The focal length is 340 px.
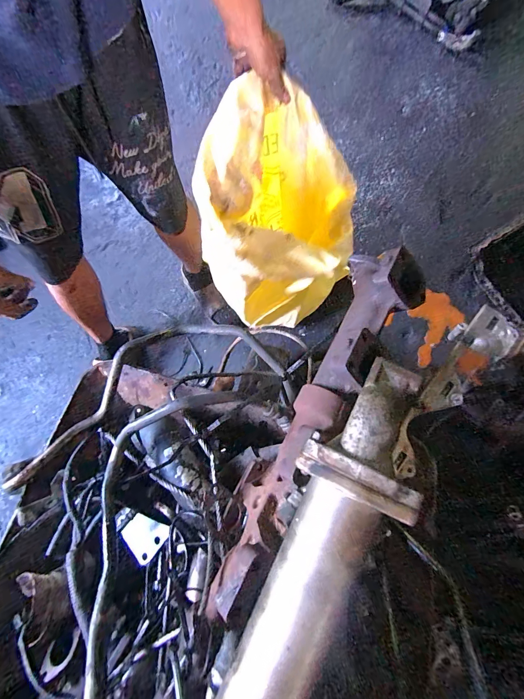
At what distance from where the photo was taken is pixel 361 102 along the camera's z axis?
134.9 centimetres

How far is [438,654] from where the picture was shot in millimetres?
439

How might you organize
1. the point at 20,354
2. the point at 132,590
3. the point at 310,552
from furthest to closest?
the point at 20,354 → the point at 132,590 → the point at 310,552

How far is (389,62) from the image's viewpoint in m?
1.344

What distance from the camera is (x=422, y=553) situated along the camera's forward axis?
1.727 feet

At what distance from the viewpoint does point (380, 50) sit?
1.358 meters

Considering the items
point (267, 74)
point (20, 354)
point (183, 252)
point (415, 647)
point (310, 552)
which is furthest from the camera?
point (20, 354)

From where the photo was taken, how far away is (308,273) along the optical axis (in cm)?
65.5

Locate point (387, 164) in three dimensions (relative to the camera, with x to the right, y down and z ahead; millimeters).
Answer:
(462, -680, 1239)

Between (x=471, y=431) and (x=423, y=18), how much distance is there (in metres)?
1.583

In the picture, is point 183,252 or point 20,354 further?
point 20,354

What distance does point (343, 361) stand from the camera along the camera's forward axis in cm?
48.8

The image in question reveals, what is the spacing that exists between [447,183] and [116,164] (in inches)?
46.31

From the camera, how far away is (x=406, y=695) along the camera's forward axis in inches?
16.16

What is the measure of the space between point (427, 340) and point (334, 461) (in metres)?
0.901

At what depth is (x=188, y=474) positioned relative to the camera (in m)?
0.518

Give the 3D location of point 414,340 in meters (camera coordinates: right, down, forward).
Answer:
(0.496, -0.029, 1.094)

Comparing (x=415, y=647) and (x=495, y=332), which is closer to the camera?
(x=415, y=647)

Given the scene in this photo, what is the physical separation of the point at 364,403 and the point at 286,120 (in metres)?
0.528

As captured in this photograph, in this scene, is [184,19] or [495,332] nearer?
[495,332]

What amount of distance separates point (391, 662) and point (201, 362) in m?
0.796

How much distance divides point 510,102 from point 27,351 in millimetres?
1998

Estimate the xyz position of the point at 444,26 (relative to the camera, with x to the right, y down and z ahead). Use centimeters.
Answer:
(71.2, -126.2, 131.6)
